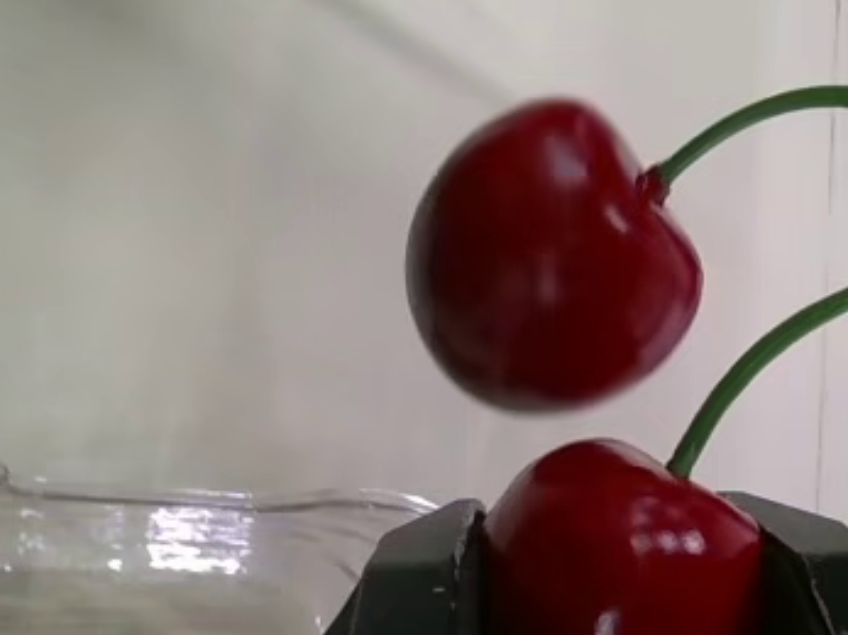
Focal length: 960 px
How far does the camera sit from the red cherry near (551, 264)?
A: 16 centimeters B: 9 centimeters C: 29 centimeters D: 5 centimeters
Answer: B: 9 centimeters
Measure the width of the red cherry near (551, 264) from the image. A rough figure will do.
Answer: 3 centimeters.
